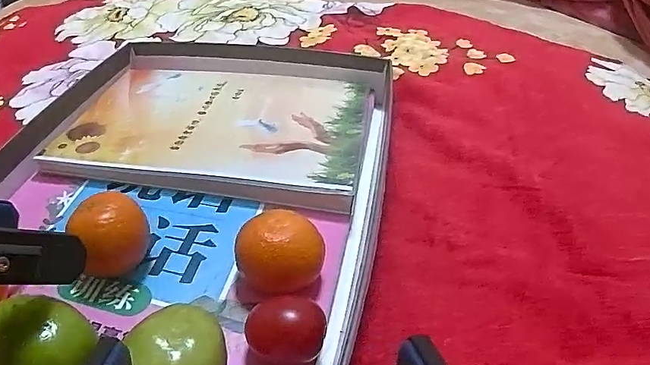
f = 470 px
Input: Once the photo is flipped left to right, which side of the frame holds the grey cardboard tray near [0, 177], right or left?
Output: right
Input: If the camera rolled a half turn around its lens axis, which side of the image would the grey cardboard tray near [0, 177] be on, left or right?
Output: right
